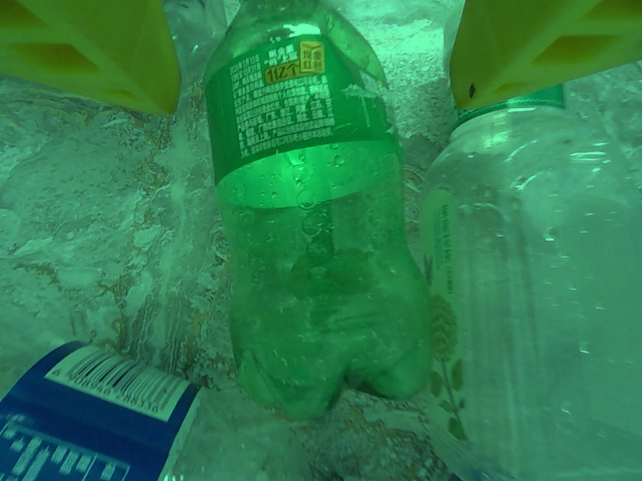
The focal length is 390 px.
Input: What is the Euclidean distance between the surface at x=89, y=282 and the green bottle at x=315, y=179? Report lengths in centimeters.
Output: 10.5 centimetres
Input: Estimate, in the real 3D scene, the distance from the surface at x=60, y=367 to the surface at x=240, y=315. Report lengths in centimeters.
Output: 4.8 centimetres
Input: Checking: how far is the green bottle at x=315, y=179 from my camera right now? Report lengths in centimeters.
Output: 10.1 centimetres
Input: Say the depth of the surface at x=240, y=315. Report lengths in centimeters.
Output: 10.9 centimetres
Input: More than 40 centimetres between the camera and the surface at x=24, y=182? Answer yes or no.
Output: no
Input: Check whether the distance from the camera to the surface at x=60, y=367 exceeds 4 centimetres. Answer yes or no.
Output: yes
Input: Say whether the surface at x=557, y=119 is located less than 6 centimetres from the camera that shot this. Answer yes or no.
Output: no
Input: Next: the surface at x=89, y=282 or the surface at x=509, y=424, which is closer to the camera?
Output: the surface at x=509, y=424
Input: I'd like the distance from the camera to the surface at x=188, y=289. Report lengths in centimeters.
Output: 15.2 centimetres
